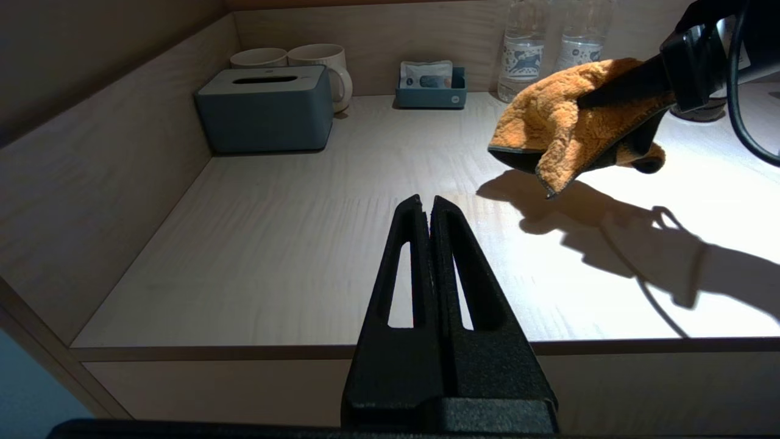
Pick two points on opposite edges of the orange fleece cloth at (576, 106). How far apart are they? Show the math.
Physical size ≈ 9.9 cm
Edges: (567, 68), (592, 169)
Size in pixels = sqrt((592 - 567)^2 + (169 - 68)^2) = 104 px
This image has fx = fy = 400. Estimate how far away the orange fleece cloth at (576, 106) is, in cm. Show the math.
Distance from the camera = focal length * physical size / size in pixels = 400 * 9.9 / 104 = 38.1 cm
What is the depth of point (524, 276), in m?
0.359
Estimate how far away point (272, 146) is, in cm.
55.2
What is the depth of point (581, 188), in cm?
46.5
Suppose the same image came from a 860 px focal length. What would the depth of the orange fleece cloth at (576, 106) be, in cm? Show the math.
Distance from the camera = focal length * physical size / size in pixels = 860 * 9.9 / 104 = 81.9 cm
